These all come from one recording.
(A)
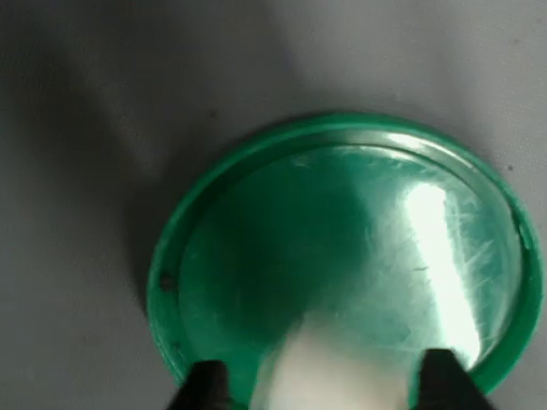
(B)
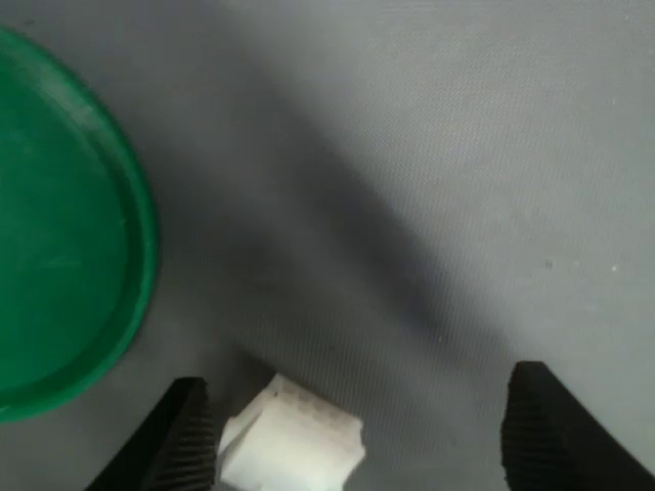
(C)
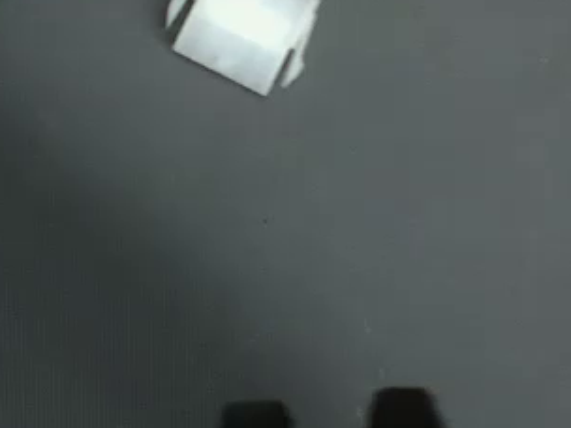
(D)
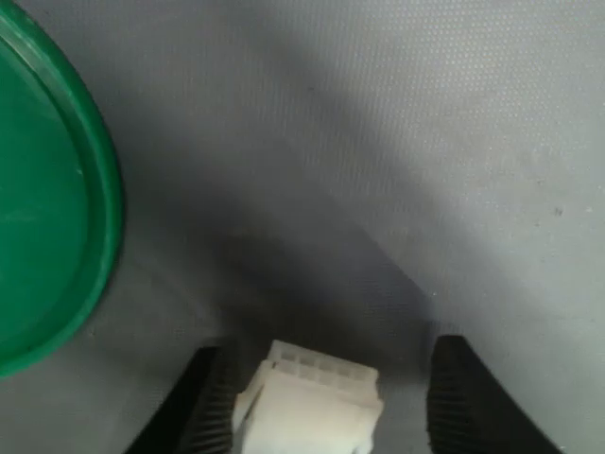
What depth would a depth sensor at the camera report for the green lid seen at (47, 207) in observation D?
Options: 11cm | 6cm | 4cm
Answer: 11cm
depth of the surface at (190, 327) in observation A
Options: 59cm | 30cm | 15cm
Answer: 15cm
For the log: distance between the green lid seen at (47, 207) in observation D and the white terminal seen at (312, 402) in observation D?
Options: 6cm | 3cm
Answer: 6cm
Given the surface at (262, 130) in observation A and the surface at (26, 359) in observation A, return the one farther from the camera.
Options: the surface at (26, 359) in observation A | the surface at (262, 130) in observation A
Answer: the surface at (26, 359) in observation A
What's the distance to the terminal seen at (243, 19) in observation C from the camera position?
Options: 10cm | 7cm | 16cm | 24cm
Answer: 24cm
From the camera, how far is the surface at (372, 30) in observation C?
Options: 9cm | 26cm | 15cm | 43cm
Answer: 26cm
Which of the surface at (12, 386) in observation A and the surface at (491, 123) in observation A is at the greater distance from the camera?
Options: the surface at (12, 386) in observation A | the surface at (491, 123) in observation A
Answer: the surface at (12, 386) in observation A
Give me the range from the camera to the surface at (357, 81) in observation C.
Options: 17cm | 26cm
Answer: 26cm
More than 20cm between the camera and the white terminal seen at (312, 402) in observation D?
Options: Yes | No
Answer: No
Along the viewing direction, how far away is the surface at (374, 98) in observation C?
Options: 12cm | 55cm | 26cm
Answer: 26cm
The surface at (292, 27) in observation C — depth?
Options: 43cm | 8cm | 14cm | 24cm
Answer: 24cm
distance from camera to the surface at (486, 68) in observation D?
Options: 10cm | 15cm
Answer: 10cm
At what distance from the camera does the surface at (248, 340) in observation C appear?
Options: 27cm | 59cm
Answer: 27cm
